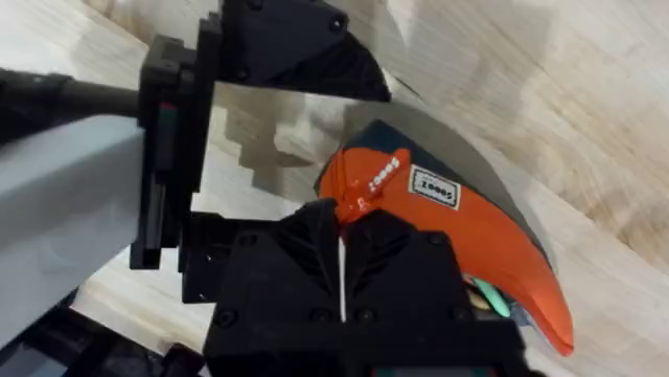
Prompt: Work out how far the pens at pixel column 494, row 298 is from the camera's viewpoint. Roughly is fine. Write numbers in words.
Response: Thirty centimetres.

Prompt: Work out how far the surface at column 645, row 211 is from the camera's viewpoint. Roughly is fine. Write numbers in words.
Response: Thirty centimetres.

Prompt: Work out how far the surface at column 342, row 218 is from the camera's viewpoint. Roughly is fine. Write numbers in words.
Response: Eighteen centimetres.

Prompt: Work out how far the surface at column 81, row 294 is from the camera's viewpoint. Roughly is fine. Write numbers in words.
Response: Forty-five centimetres.

Prompt: Work out how far the surface at column 463, row 82 is from the camera's viewpoint. Roughly is fine. Write numbers in words.
Response: Twenty-seven centimetres.

